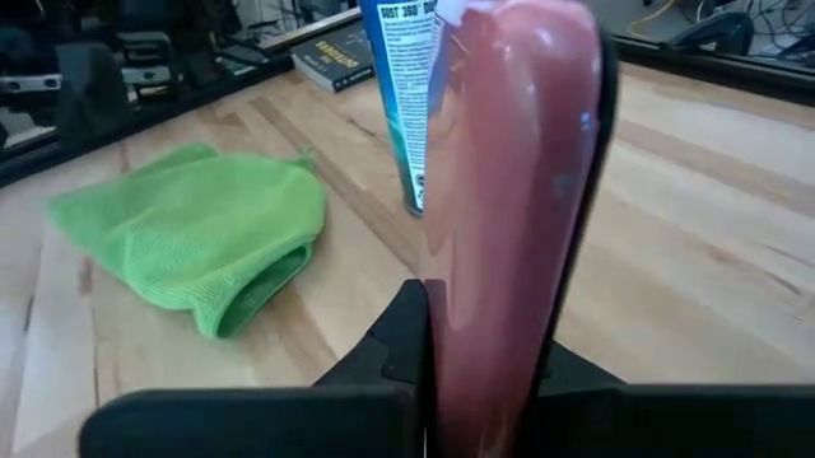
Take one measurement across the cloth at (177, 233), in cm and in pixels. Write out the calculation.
Actual size: about 14.2 cm
Opposite edges: (128, 283), (256, 155)
Size in the image = sqrt((256 - 128)^2 + (283 - 155)^2) = 181 px
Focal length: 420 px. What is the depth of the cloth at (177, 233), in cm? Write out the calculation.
Distance from the camera = focal length * actual size / size in the image = 420 * 14.2 / 181 = 33.0 cm
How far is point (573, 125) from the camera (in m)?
0.041
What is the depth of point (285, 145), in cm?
44.5
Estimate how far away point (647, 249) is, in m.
0.255
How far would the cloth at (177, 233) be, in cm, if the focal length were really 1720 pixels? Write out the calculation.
Distance from the camera = focal length * actual size / size in the image = 1720 * 14.2 / 181 = 134.9 cm
